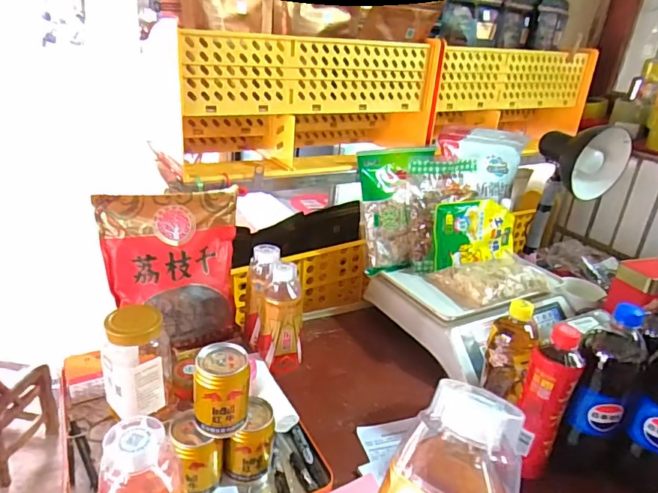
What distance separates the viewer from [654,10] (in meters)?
1.037

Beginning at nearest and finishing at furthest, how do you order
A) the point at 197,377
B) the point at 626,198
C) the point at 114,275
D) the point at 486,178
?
1. the point at 197,377
2. the point at 114,275
3. the point at 486,178
4. the point at 626,198

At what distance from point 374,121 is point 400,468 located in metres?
0.791

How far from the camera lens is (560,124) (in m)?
1.041

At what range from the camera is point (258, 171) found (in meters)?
0.756

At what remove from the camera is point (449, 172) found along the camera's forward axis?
880 mm

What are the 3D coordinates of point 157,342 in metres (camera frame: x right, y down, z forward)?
(-0.228, 0.128, 0.630)

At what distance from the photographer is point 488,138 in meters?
0.921

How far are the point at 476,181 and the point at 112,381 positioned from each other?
687 millimetres

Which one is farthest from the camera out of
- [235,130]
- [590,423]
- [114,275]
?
[235,130]

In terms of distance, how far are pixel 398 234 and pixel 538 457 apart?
420 mm

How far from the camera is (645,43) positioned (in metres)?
1.057

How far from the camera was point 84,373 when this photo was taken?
68.5 cm

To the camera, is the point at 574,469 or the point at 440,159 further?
the point at 440,159

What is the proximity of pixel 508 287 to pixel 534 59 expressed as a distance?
0.459m

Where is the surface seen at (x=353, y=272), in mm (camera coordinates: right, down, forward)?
(48, 52, 968)

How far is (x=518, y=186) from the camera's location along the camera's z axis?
1156 millimetres

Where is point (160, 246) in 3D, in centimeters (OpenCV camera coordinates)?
(-24.2, 0.1, 68.3)

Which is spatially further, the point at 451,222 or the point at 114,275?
the point at 451,222

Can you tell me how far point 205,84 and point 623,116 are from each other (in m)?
0.886

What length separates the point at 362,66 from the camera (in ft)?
2.584

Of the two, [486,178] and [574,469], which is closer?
[574,469]

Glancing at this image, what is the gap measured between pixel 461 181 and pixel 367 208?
0.602 feet
